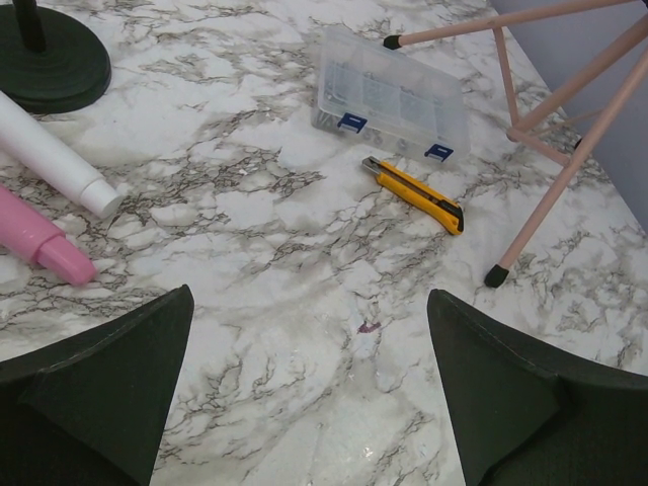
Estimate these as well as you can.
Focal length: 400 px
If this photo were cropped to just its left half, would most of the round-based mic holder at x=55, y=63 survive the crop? yes
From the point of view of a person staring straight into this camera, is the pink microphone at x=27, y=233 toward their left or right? right
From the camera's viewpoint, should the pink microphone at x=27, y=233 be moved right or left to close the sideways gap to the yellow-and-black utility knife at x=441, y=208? right
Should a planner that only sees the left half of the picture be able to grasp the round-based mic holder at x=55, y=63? yes
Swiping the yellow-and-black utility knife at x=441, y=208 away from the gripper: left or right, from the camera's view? right
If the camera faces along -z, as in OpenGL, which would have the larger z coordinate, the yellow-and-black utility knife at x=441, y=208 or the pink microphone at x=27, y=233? the pink microphone
